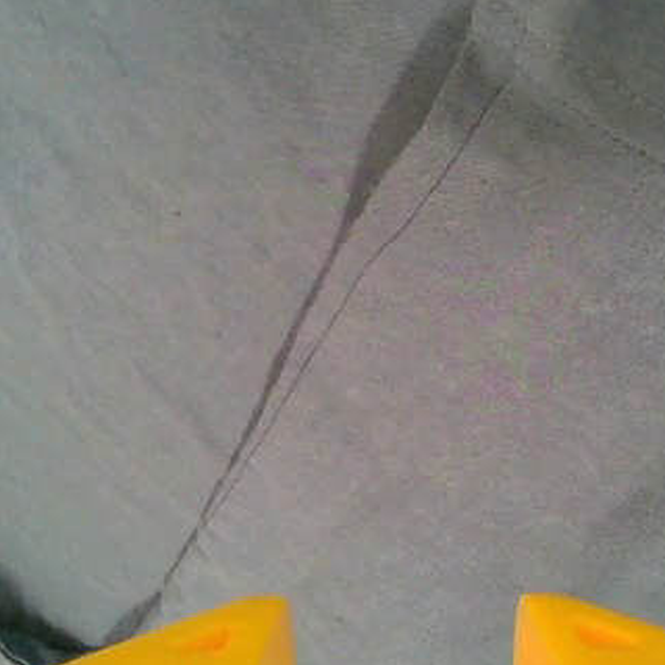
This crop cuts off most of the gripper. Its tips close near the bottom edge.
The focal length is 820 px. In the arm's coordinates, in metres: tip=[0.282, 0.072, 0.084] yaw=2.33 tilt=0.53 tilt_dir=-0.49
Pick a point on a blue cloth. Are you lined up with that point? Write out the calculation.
Blue cloth: at (242, 210)
Spot straight below the gripper: (602, 306)
Offset right in the image ≈ -0.081 m
Offset up in the image ≈ 0.001 m
Image right, in the arm's axes = (cos(yaw), sin(yaw)) = (cos(2.33), sin(2.33)) = (-0.688, 0.725)
Image up, in the arm's axes = (-sin(yaw), cos(yaw)) = (-0.725, -0.688)
Move = offset right × image right + offset up × image up = -0.081 × (-0.688, 0.725) + 0.001 × (-0.725, -0.688) = (0.055, -0.059) m
Target = tip + move = (0.282, 0.072) + (0.055, -0.059) = (0.337, 0.013) m
Length of the move = √(0.055² + (-0.059)²) = 0.081 m
Lined up (within 0.02 m)? 0.081 ≥ 0.02, so no
